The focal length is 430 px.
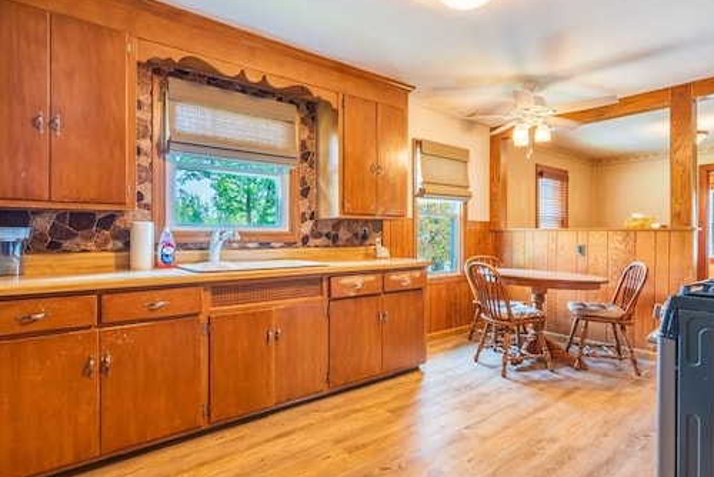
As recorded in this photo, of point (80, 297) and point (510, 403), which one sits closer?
point (80, 297)

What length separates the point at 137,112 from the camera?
2723 mm

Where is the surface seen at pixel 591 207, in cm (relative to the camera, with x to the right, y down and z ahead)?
(401, -52, 731)

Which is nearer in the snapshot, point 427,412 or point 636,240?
point 427,412

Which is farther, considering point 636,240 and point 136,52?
point 636,240

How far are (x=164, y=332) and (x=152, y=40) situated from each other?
1640mm

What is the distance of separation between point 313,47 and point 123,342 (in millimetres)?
2276

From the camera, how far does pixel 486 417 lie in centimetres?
263

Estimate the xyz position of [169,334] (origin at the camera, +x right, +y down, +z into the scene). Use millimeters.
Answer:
(-978, 505, 2257)

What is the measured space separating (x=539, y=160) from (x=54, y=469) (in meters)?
6.25

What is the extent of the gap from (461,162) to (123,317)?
3715 millimetres

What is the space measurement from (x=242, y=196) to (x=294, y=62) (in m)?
1.03

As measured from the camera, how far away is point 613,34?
2900 mm

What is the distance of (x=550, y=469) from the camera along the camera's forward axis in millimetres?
2042

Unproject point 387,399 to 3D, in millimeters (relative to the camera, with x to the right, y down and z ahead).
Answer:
(212, 1104, 2927)

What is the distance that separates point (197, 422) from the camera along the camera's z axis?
7.68 ft

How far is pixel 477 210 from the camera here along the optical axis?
508 centimetres

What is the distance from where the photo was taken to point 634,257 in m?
4.06

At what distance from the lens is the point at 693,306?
1.16 meters

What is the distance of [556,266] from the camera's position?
15.4ft

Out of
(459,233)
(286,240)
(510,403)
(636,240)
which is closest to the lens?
(510,403)

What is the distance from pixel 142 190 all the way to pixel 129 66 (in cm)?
72

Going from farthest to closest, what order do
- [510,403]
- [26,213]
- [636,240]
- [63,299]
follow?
[636,240] > [510,403] > [26,213] > [63,299]
